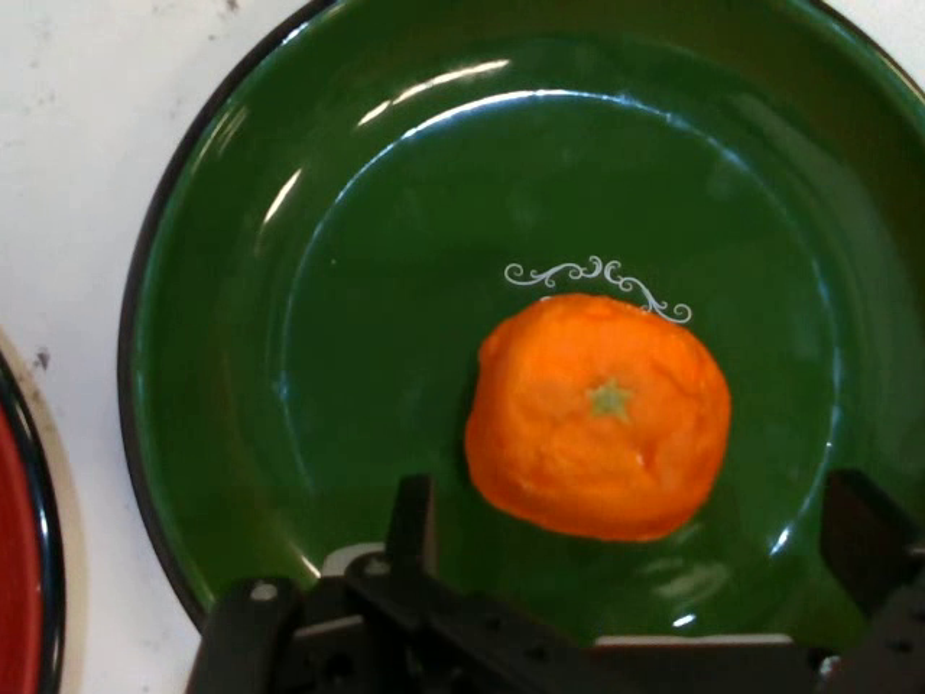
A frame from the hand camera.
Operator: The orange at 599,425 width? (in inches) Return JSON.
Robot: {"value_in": 2.4}
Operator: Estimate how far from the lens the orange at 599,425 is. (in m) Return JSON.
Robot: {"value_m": 0.196}
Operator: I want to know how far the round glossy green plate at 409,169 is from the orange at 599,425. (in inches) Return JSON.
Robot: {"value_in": 3.9}
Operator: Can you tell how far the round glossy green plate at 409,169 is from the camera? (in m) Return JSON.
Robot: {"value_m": 0.251}
